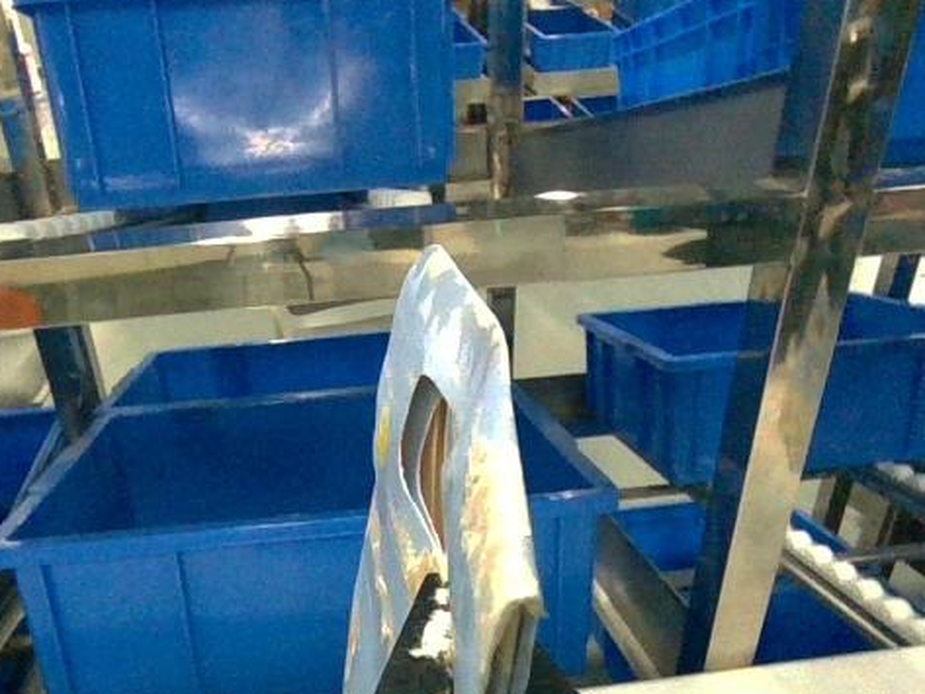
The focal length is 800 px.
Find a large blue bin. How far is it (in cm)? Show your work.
Position in the image: (280, 81)
Endpoints: (52, 98), (453, 66)
Span in pixels = √((453 - 52)² + (98 - 66)²) = 402 px
Real span ≈ 31.5 cm
Distance = focal length · real span / span in pixels = 800 · 31.5 / 402 = 62.7 cm
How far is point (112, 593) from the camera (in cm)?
58.0
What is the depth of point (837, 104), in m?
0.376
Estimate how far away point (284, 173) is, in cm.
64.8
